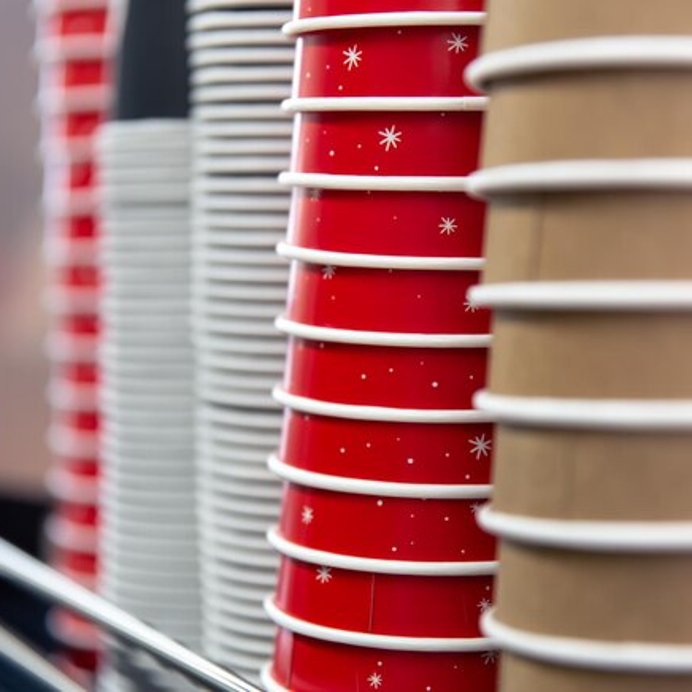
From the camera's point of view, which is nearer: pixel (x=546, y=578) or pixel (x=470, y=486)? Pixel (x=546, y=578)
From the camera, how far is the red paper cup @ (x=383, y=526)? Approximately 83.0 cm
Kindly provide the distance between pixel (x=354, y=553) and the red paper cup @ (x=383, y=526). Approximately 1.5 cm
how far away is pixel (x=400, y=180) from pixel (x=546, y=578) Approximately 18.7 cm
